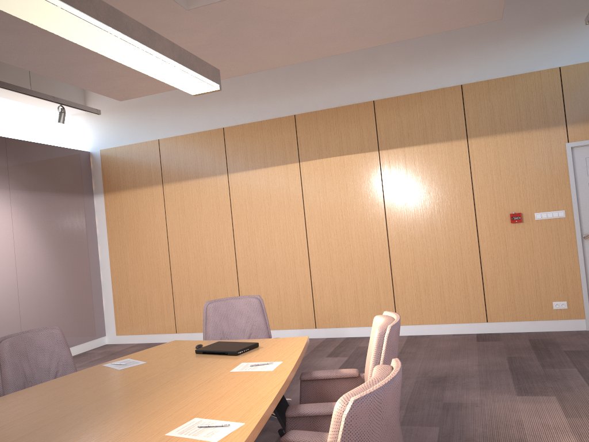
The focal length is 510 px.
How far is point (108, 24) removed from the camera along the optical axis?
230cm

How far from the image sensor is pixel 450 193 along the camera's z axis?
20.6 feet

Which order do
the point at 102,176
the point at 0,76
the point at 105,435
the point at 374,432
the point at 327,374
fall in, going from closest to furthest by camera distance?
1. the point at 374,432
2. the point at 105,435
3. the point at 327,374
4. the point at 0,76
5. the point at 102,176

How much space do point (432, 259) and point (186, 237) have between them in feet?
11.5

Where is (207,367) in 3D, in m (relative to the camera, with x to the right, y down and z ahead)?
(-0.46, 0.78, 2.73)

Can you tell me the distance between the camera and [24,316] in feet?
21.7

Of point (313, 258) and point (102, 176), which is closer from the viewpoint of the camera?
point (313, 258)

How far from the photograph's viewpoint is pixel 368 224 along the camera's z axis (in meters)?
6.62

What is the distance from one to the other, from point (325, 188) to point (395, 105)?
4.57 feet

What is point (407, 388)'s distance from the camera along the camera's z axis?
173 inches

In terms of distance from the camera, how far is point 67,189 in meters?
7.53

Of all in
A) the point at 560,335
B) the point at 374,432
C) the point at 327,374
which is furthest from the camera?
the point at 560,335

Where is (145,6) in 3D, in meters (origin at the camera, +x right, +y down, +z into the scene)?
(-1.03, -1.49, 3.55)

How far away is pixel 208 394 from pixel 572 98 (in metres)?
5.52

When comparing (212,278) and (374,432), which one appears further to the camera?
(212,278)

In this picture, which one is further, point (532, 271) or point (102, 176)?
point (102, 176)

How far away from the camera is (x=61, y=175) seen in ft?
24.4

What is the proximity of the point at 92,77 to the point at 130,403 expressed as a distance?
11.9 ft

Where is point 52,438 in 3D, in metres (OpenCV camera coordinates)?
(-0.89, 0.80, 1.88)

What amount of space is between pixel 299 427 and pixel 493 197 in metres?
4.65

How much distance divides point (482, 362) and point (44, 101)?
6.69 metres

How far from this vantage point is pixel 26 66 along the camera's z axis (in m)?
4.43

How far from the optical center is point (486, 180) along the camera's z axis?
6.16 metres
